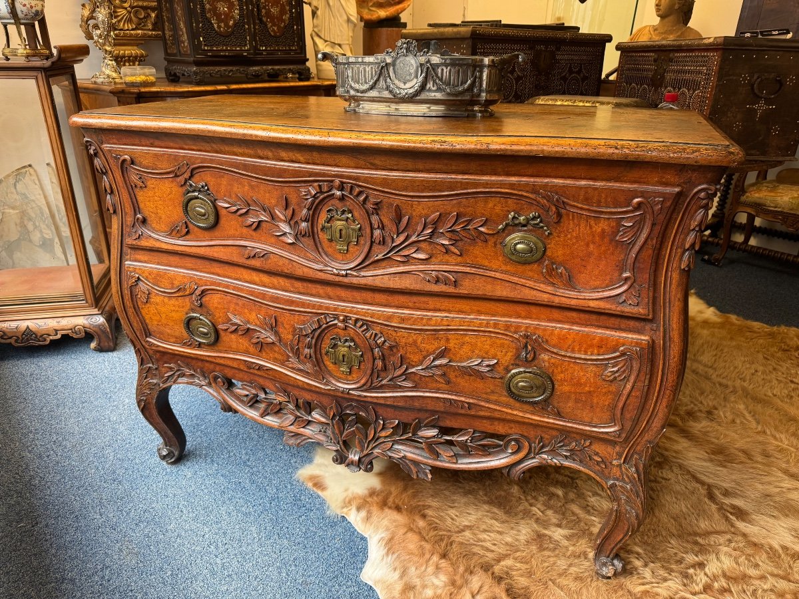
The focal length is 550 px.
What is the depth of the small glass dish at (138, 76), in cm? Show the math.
Opposite edges: (121, 75), (155, 75)
Actual span ≈ 15.4 cm
Apparent span = 155 - 121 = 34 px
Distance = focal length * actual span / apparent span = 550 * 15.4 / 34 = 249.1 cm
